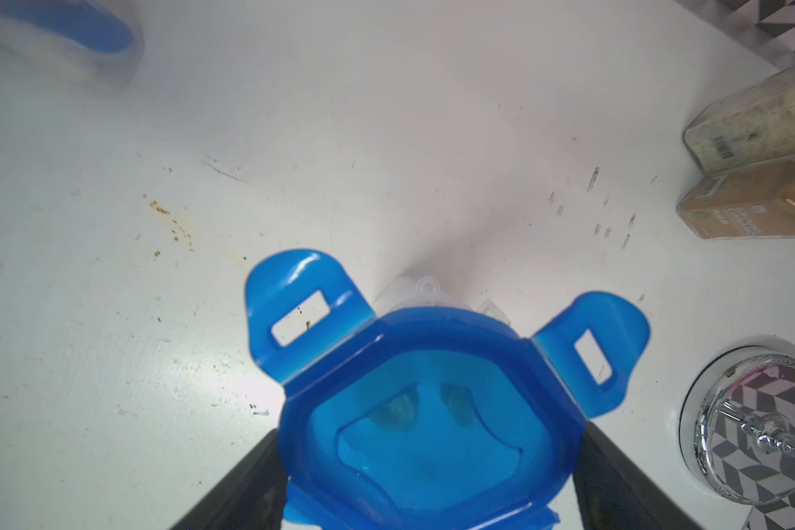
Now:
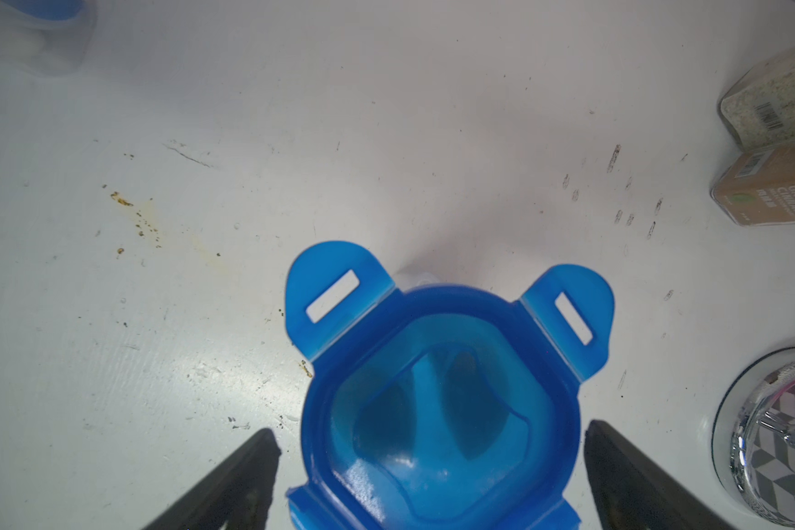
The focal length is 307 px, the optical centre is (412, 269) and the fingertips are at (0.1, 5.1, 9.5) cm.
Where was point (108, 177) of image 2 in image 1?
[148, 188]
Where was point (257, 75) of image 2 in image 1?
[283, 102]
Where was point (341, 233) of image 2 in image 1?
[353, 240]
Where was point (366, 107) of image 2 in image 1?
[378, 132]
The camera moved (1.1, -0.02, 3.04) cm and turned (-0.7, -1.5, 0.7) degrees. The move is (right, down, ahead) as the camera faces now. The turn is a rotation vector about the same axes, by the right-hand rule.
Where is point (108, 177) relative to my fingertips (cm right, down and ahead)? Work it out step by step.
In image 1: (148, 188)
Lens distortion: small
Corrected for the turn = (148, 188) rotated by (0.7, 1.5, -0.7) degrees = (160, 189)
Parallax in x = 160 - 108 = 52 px
Pixels from centre = 160 - 412 = -252 px
Depth = (focal length * move right - pixels from centre * move ahead) / parallax = (307 * 1.1 - (-252) * 3.04) / 52 = (337.7 - (-766.08)) / 52 = 1103.78 / 52 = 21.2 cm
Right of the camera ~ -21.2 cm
Down from the camera ~ -6.0 cm
Offset = (right, down, depth) - fingertips = (-21.2, -6.0, 21.2) - (0.1, 5.1, 9.5) = (-21.3, -11.1, 11.7) cm
Between the fingers? no
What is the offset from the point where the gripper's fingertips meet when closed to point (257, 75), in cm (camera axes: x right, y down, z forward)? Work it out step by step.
In image 1: (283, 102)
Lens distortion: small
Corrected for the turn = (283, 102) rotated by (0.7, 1.5, -0.7) degrees = (289, 100)
Parallax in x = 289 - 257 = 32 px
Pixels from centre = 289 - 412 = -123 px
Depth = (focal length * move right - pixels from centre * move ahead) / parallax = (307 * 1.1 - (-123) * 3.04) / 32 = (337.7 - (-373.92)) / 32 = 711.62 / 32 = 22.2 cm
Right of the camera ~ -11.4 cm
Down from the camera ~ -13.2 cm
Offset = (right, down, depth) - fingertips = (-11.4, -13.2, 22.2) - (0.1, 5.1, 9.5) = (-11.5, -18.3, 12.7) cm
Between the fingers? no
